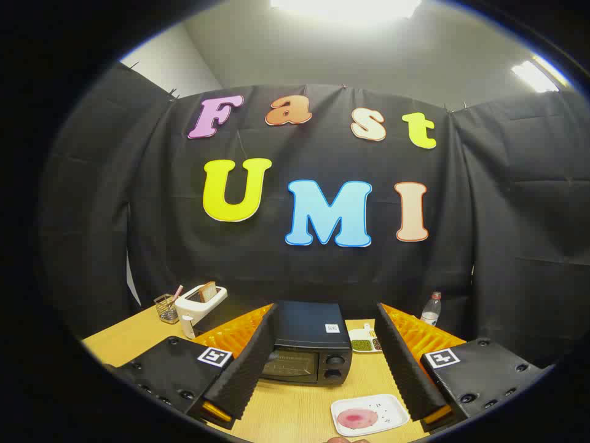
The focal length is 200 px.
Prompt: Are the camera and the toaster oven at (305, 342) separated by more than 20 cm? Answer in JSON.
Response: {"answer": true}

Prompt: Distance of pixel (279, 251) relative to the toaster oven at (305, 342)? I need it in centimetres. Answer in JSON.
Response: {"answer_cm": 48.5}

Prompt: Looking at this photo, would you say pixel (322, 331) is nearer to the camera than pixel (279, 251)? Answer in JSON.
Response: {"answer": true}

Prompt: What's the camera's distance to pixel (297, 181)? I need it in centimetres. Answer in JSON.
Response: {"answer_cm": 78.4}

Prompt: distance from camera to pixel (324, 180)? I need it in centimetres. Answer in JSON.
Response: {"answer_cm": 77.8}

Prompt: Tell me the distance from the viewpoint to pixel (283, 224). I need it in centimetres. Answer in JSON.
Response: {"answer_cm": 77.6}

Prompt: Tell me how far into the scene pixel (344, 218) sits, measured from the camera. I need it in centimetres. Answer in JSON.
Response: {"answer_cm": 75.8}

Prompt: Camera-to-pixel (381, 223) range? I need it in centimetres. Answer in JSON.
Response: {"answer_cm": 74.6}

